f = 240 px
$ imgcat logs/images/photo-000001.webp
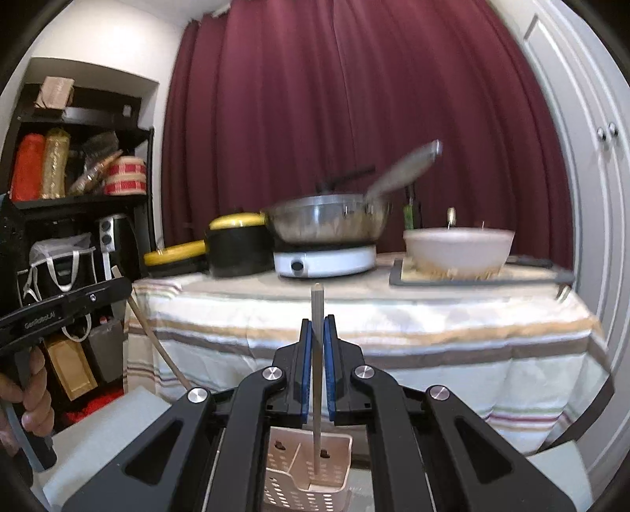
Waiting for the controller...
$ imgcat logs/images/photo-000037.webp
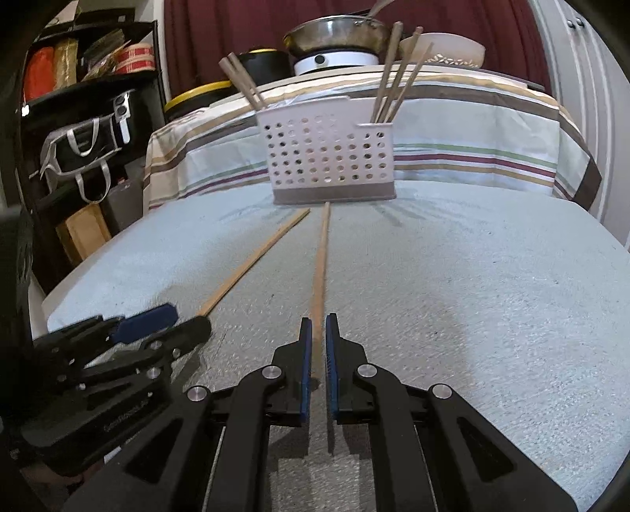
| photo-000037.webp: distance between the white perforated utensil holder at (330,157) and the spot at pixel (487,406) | 314 mm |
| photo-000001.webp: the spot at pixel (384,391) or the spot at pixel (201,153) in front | the spot at pixel (384,391) |
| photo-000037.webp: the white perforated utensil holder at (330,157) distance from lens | 300 mm |
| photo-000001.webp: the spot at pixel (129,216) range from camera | 886 mm |
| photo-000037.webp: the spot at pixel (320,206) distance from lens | 321 mm |
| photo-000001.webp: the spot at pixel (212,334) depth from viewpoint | 458 mm |
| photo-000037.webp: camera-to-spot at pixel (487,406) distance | 82 mm |
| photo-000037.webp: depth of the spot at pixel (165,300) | 194 mm |
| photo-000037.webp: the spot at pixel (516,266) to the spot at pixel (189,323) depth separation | 22 mm |
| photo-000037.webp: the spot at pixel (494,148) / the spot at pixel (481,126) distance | 54 mm |
